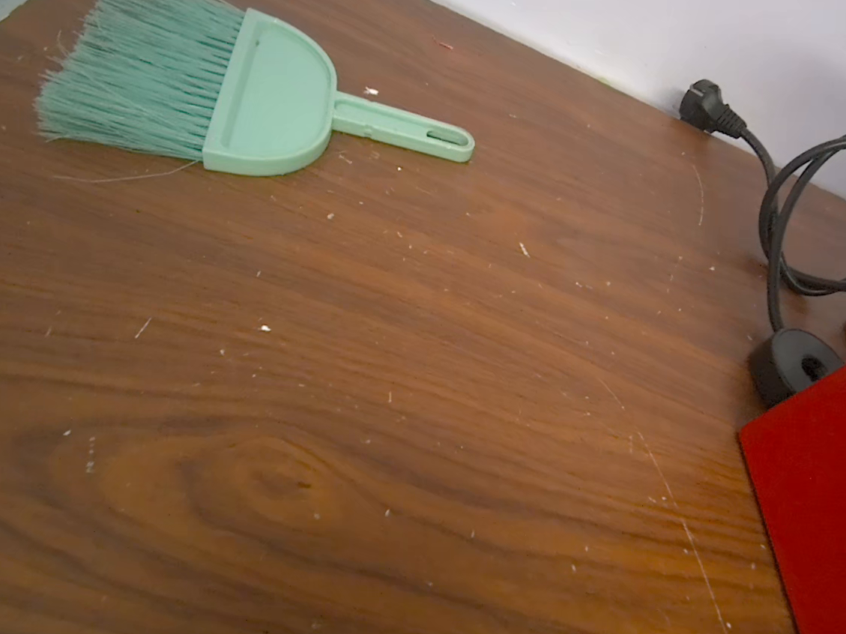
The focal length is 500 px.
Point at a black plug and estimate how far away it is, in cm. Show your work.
Location: (706, 112)
Endpoints: (684, 95), (745, 124)
Apparent size = √((745 - 684)² + (124 - 95)²) = 68 px
Real size ≈ 5.6 cm
Depth = focal length · real size / apparent size = 500 · 5.6 / 68 = 41.2 cm
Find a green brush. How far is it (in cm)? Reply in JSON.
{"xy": [192, 79], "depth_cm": 25.3}
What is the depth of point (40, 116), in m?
0.218
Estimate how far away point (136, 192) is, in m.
0.217
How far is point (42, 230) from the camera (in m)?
0.196
